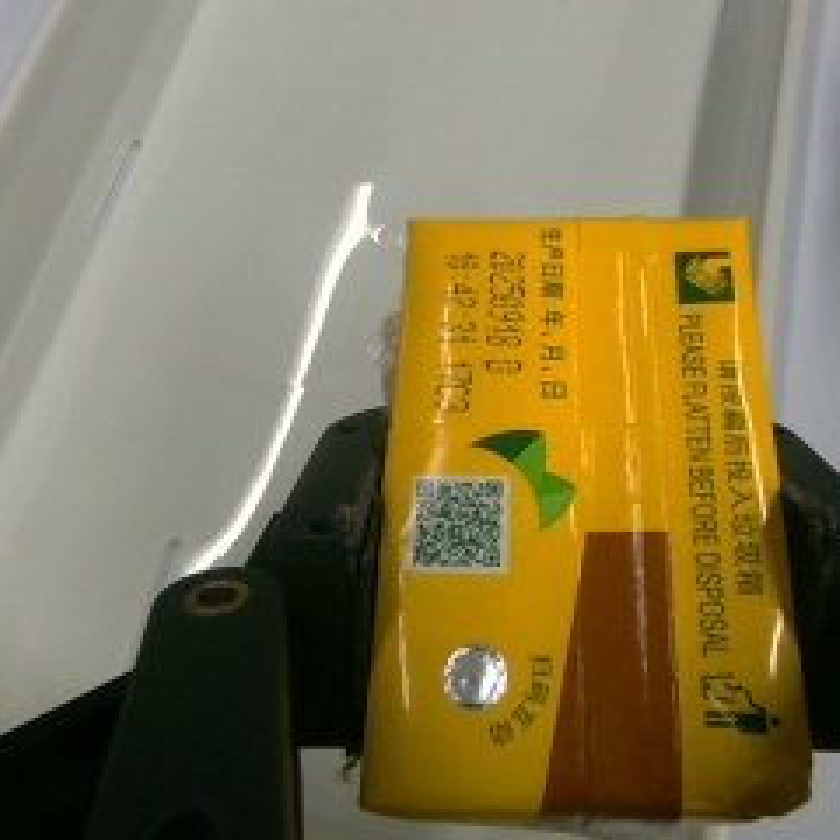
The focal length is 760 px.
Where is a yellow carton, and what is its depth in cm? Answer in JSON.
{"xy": [586, 687], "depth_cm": 7.4}
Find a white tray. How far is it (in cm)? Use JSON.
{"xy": [113, 369], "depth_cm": 21.1}
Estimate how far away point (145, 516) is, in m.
0.197
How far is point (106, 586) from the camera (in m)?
0.191
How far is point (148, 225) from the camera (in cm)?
22.6
